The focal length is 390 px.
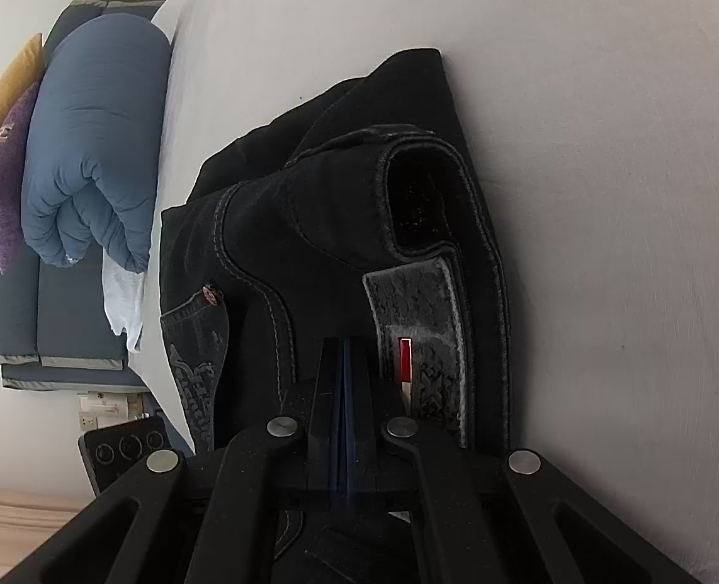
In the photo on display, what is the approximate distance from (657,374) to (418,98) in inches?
4.22

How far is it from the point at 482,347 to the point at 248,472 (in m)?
0.06

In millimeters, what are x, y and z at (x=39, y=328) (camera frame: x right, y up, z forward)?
(-1274, -173, 1169)

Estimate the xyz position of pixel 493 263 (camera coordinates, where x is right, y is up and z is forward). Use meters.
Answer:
(0.034, 0.007, 0.096)

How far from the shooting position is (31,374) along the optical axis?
3.760ft

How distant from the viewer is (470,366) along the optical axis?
0.10 metres

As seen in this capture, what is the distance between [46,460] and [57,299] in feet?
2.65

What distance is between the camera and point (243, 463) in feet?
0.24

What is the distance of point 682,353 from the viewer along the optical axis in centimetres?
6.5

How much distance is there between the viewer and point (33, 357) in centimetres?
114.8

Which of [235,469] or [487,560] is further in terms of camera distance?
[235,469]

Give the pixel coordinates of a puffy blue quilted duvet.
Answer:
[95, 145]

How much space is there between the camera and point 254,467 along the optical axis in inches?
2.84

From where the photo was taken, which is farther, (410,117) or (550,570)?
(410,117)

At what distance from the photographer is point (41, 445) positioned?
1.23 meters

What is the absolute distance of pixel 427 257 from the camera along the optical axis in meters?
0.10

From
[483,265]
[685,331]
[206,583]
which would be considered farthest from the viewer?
[483,265]
